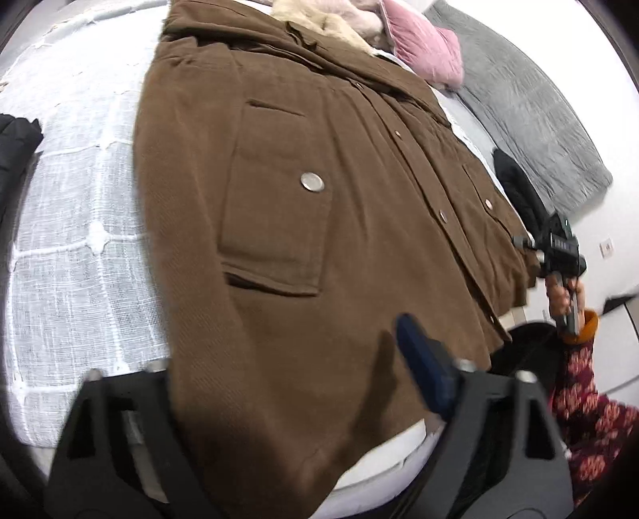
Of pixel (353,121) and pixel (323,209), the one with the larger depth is pixel (353,121).
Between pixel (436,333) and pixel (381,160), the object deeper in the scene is pixel (381,160).
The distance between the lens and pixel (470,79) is 97.4cm.
